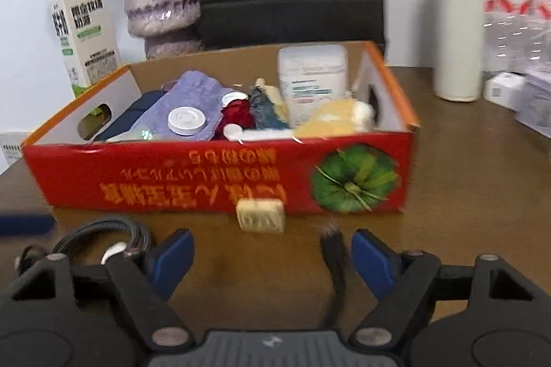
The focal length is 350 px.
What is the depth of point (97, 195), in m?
0.26
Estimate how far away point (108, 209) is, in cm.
27.2
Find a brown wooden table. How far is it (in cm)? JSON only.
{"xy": [481, 190], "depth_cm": 24.8}
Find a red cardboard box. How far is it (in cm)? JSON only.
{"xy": [225, 184], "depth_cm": 23.7}
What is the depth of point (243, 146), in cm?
21.7
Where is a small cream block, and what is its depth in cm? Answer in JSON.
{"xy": [260, 215], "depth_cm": 23.4}
